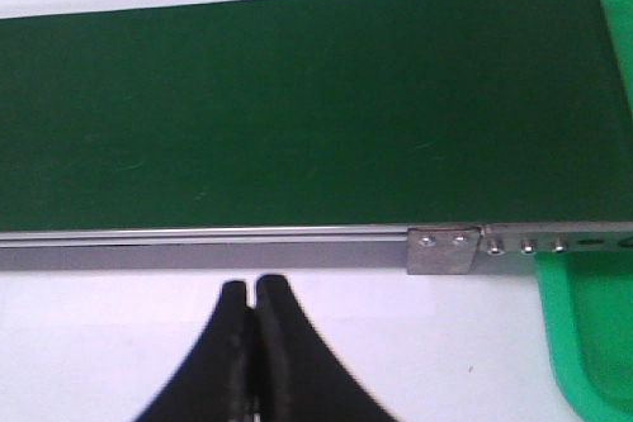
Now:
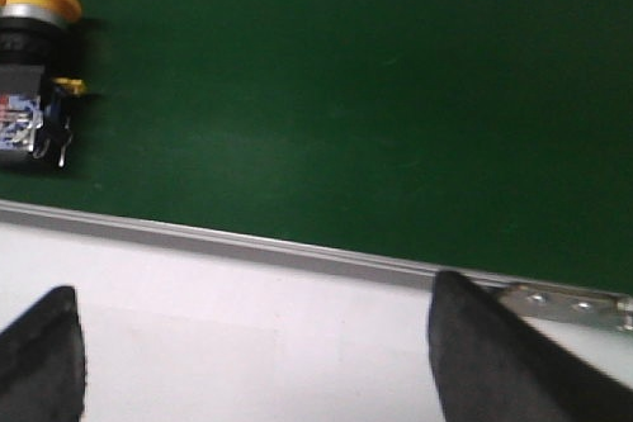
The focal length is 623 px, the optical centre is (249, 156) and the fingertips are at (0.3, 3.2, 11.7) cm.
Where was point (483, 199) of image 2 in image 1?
[376, 173]
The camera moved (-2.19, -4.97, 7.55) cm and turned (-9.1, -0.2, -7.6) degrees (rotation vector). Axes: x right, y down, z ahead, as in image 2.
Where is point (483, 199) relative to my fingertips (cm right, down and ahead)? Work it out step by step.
Same point in image 1: (376, 173)
Lens distortion: small
Without the rotation = (376, 173) rotated by (9.1, 0.2, 7.6) degrees = (382, 91)
Disparity in y = 91 - 199 = -108 px
Pixels from centre = 91 - 156 = -65 px
Depth = (focal length * move down - pixels from centre * move ahead) / disparity = (623 * (-4.97) - (-65) * 7.55) / (-108) = (-3096.31 - (-490.75)) / (-108) = -2605.56 / (-108) = 24.1 cm
Right of the camera = (x - centre x) * depth / focal length = (483 - 249) * 24.1 / 623 = 9.1 cm
Down from the camera = (y - centre y) * depth / focal length = (199 - 156) * 24.1 / 623 = 1.7 cm
From the fingertips = (right, down, depth) - fingertips = (9.1, 1.7, 24.1) - (0.3, 3.2, 11.7) = (8.8, -1.5, 12.4) cm
Between the fingers? no
